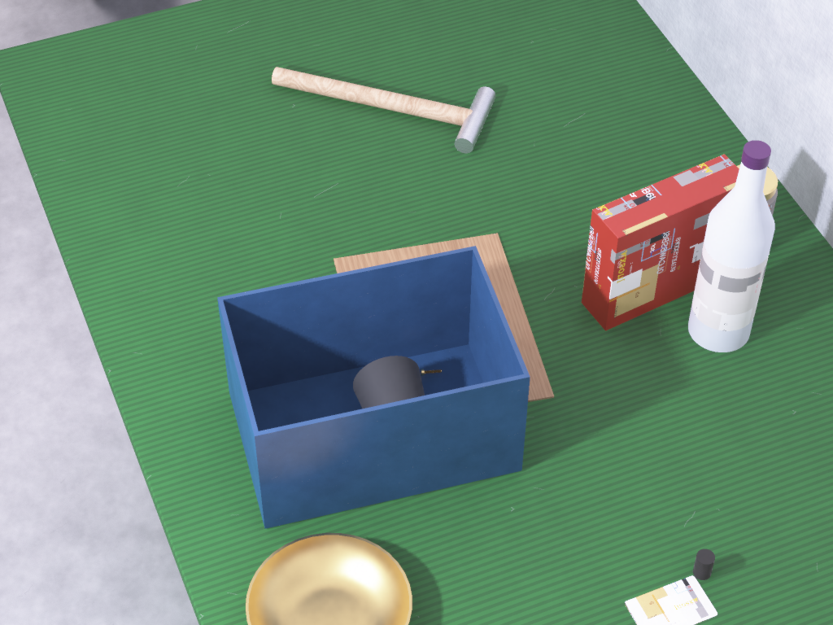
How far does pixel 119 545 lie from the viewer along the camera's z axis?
2620 mm

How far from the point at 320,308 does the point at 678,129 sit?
657 mm

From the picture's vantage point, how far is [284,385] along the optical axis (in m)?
1.998

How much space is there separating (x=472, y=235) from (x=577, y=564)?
0.510m

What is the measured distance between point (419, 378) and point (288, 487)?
0.212m

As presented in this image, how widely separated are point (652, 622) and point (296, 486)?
408mm

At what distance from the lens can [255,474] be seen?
184.4cm

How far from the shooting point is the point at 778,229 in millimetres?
2181

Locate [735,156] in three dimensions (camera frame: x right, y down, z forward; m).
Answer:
(0.432, -0.211, 2.270)

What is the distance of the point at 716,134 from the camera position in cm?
229.9

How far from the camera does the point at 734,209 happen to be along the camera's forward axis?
1890 millimetres

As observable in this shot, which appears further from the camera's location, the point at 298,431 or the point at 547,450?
the point at 547,450

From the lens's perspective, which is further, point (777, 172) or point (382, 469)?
point (777, 172)

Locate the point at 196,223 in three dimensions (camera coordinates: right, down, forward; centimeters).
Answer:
(-28.6, -11.6, 218.3)

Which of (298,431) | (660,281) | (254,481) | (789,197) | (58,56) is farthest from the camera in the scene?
(58,56)

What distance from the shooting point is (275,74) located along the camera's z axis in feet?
7.685

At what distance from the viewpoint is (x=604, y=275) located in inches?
79.00

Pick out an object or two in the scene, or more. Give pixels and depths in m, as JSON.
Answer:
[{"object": "bottle", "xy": [734, 258], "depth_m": 1.919}, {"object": "hammer", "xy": [398, 102], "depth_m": 2.307}]
